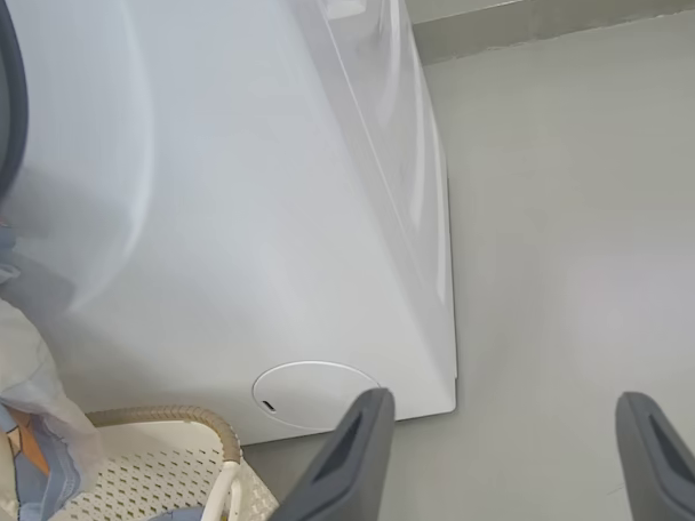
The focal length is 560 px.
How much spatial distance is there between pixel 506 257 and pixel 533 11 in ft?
1.609

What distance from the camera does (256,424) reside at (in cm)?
51.3

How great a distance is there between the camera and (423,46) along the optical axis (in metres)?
0.940

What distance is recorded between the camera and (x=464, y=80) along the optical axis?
0.887 metres

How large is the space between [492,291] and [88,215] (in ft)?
1.200

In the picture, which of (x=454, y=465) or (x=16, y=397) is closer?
(x=16, y=397)

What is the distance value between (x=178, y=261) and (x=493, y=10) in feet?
2.375

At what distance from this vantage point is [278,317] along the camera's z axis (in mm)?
409

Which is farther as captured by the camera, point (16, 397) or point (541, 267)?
point (541, 267)

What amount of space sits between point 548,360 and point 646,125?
14.88 inches

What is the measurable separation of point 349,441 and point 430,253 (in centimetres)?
40.7

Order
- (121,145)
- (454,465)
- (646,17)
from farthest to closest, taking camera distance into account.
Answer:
(646,17) > (454,465) > (121,145)

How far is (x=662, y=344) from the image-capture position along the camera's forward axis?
0.461 m

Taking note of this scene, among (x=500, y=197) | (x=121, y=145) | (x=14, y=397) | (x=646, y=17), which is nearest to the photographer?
(x=121, y=145)

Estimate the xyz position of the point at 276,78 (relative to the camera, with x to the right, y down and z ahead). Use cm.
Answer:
(-3.1, -8.5, 28.7)

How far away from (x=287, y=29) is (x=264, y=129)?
5.4 centimetres

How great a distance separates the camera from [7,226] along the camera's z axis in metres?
0.392

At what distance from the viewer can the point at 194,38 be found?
279 mm

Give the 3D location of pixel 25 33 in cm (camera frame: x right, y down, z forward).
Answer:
(-14.6, -10.5, 30.7)

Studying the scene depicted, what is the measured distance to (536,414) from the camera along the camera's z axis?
1.523 ft

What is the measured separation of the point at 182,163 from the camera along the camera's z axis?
0.327m

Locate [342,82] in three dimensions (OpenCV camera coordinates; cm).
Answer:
(-0.1, -9.4, 31.6)

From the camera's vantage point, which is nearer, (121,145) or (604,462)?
(121,145)
